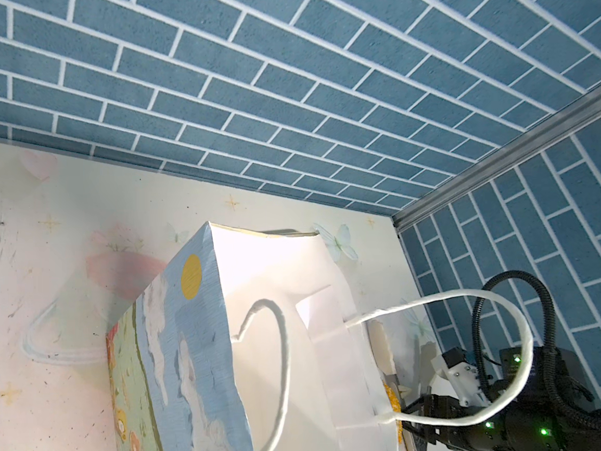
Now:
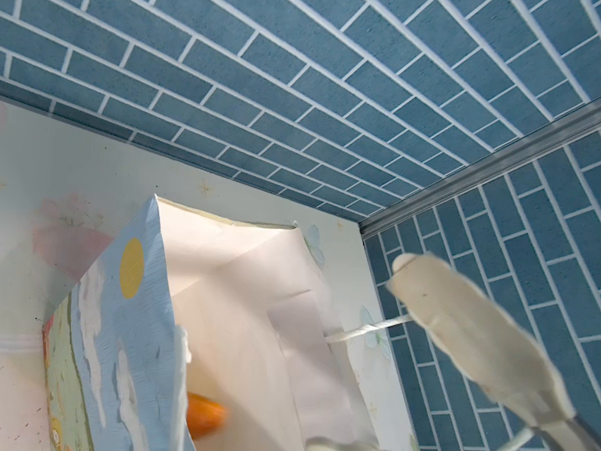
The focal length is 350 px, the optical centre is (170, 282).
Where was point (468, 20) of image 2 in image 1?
[470, 18]
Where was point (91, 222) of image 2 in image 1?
[133, 246]
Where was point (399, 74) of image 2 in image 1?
[409, 76]
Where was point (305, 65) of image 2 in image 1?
[315, 82]
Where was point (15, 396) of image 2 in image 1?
[83, 401]
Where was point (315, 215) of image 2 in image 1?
[344, 214]
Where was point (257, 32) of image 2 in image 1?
[266, 63]
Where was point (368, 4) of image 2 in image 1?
[367, 23]
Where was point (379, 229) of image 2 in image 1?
[414, 220]
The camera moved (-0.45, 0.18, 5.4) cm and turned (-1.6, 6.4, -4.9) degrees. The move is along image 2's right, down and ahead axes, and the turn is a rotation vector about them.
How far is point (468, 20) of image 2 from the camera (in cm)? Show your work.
Match in image 1: (470, 18)
Lens distortion: small, but non-square pixels can throw off triangulation
Estimated depth ≈ 42.4 cm
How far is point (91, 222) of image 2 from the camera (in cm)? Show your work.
Match in image 1: (133, 246)
Lens distortion: small
With the camera's turn undone = (133, 246) rotated by (1.6, -6.4, 4.9) degrees = (96, 231)
Disparity in y = 231 − 222 = 9 px, too small to triangulate
Estimated depth ≈ 46.3 cm
